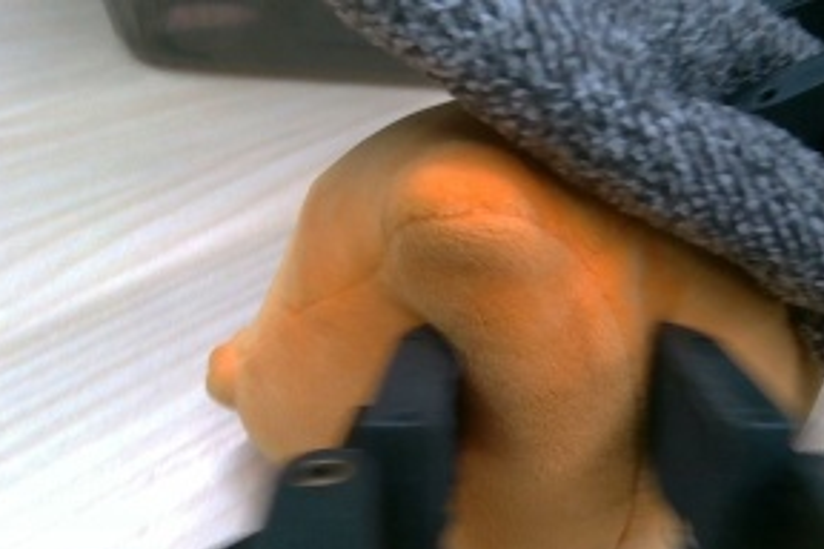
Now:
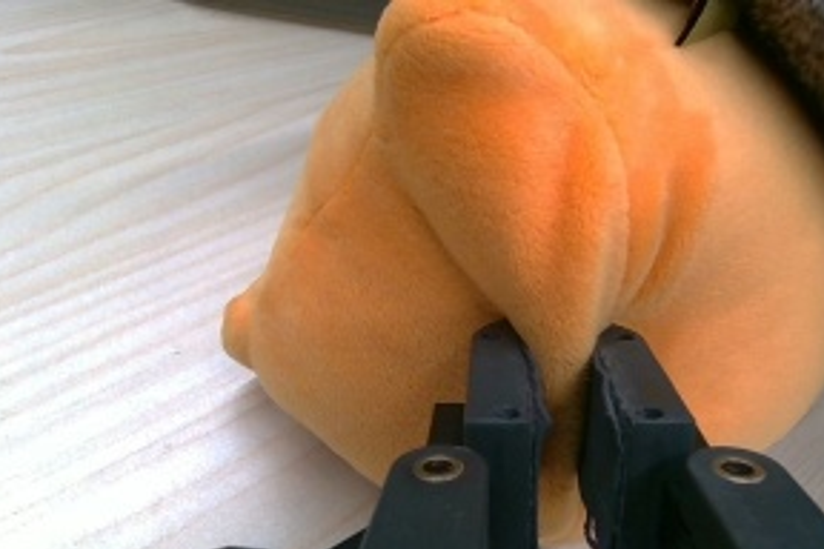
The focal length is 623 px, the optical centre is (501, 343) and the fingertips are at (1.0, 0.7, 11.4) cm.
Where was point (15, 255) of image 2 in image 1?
[4, 313]
